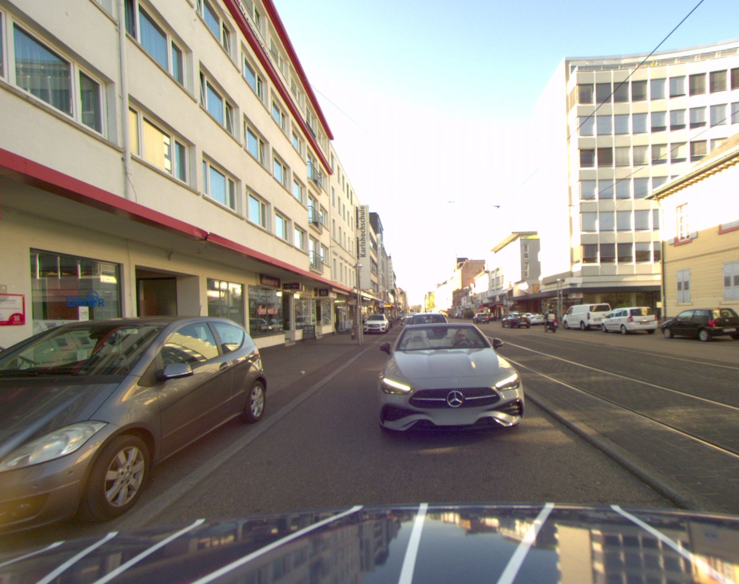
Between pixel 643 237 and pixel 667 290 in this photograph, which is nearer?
pixel 667 290

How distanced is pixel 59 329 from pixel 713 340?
837 inches

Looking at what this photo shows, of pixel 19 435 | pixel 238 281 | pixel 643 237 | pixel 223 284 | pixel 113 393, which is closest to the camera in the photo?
pixel 19 435

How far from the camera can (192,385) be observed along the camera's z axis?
168 inches

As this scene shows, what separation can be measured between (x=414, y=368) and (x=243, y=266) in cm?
987

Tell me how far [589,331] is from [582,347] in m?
13.1

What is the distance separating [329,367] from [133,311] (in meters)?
5.34

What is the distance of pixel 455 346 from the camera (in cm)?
664

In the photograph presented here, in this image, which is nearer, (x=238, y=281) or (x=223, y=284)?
(x=223, y=284)

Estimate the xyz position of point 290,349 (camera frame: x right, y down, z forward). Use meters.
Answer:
(-3.70, 2.88, 19.01)

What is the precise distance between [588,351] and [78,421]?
13.7m

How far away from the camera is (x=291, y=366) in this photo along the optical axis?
41.8ft

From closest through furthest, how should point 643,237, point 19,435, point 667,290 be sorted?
1. point 19,435
2. point 667,290
3. point 643,237

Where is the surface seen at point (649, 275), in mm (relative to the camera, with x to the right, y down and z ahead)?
(27884, -1721, 33347)

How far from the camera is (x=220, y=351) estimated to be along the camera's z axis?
5.13 m

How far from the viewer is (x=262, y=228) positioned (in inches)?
713

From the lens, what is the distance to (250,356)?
5927 millimetres

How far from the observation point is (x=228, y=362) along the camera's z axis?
5.22m

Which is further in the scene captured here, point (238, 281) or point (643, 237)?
point (643, 237)

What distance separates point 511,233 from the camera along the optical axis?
60582 mm

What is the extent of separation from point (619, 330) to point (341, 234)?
24346mm

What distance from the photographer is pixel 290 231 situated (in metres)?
21.3

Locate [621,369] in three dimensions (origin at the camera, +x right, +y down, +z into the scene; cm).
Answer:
(635, 193, 842)
